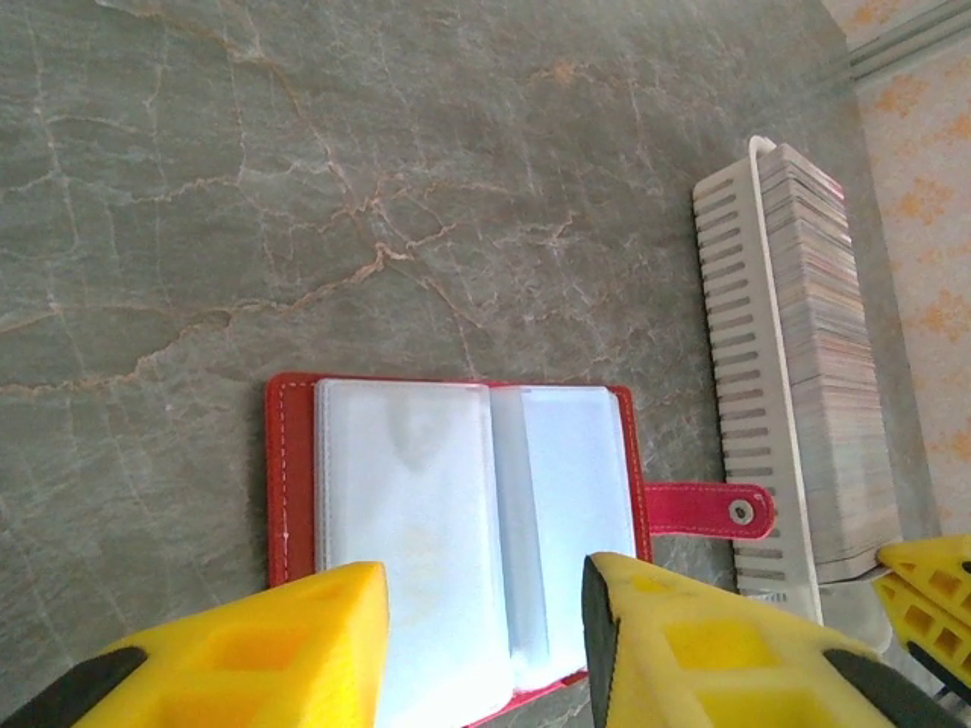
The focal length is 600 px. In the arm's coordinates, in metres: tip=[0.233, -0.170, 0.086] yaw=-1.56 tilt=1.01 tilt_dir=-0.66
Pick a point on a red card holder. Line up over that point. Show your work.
Red card holder: pixel (692, 508)
Where the gripper would land: (284, 568)
Offset right in the picture ≈ 0.163 m
Offset up in the picture ≈ 0.016 m
Picture right, in the arm's axes = (cos(yaw), sin(yaw)) = (cos(-1.56), sin(-1.56)) = (0.011, -1.000)
Picture up, in the arm's axes = (-sin(yaw), cos(yaw)) = (1.000, 0.011)
Move = offset right × picture right + offset up × picture up = 0.163 × (0.011, -1.000) + 0.016 × (1.000, 0.011) = (0.018, -0.163) m
Target = tip + move = (0.233, -0.170) + (0.018, -0.163) = (0.251, -0.333) m
Length of the move = √(0.018² + (-0.163)²) = 0.164 m
Lined up before moving (within 0.02 m)? 0.164 ≥ 0.02, so no
